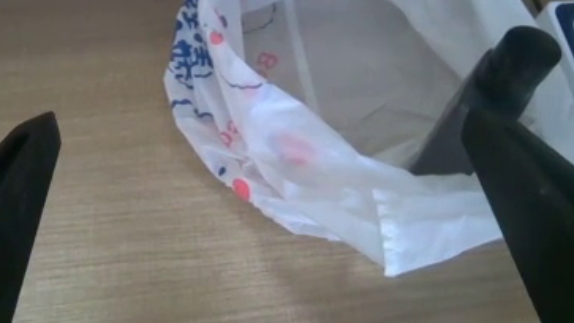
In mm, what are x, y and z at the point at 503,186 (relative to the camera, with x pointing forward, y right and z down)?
(117, 44, 5)

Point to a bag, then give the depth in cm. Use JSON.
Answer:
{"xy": [337, 92], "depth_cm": 42.1}

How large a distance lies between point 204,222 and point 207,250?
0.02 metres

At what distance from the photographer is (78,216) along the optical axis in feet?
1.10

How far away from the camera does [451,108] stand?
33.6 cm

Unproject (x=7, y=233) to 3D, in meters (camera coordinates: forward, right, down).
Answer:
(0.091, -0.051, 0.013)

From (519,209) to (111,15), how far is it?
1.308ft

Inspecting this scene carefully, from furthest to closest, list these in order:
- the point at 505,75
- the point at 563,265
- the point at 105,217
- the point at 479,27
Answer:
the point at 479,27 > the point at 105,217 > the point at 505,75 > the point at 563,265

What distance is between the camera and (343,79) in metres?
0.43

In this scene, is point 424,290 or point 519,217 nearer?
point 519,217

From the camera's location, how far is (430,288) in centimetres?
35.3

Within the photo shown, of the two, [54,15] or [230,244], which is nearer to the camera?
[230,244]

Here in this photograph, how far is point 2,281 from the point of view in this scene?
0.293 ft

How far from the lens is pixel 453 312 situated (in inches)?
13.72

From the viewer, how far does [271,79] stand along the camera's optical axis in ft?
1.37

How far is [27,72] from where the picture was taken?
0.39m

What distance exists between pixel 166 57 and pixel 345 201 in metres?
0.20

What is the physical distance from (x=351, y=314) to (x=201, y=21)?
20.9 cm
